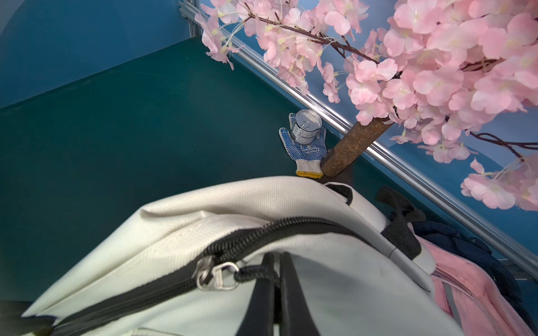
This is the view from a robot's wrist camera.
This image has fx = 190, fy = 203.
Taking depth into account, the can located at (307, 125) and the pink bag located at (469, 299) are forty-five centimetres apart.
The pink bag is at a depth of thirty-three centimetres.
From where the picture was taken, the tree trunk is about thirty-nine centimetres away.
In reality, the can is eight centimetres wide.
Of the two, the can and the black zipper, the farther is the can.
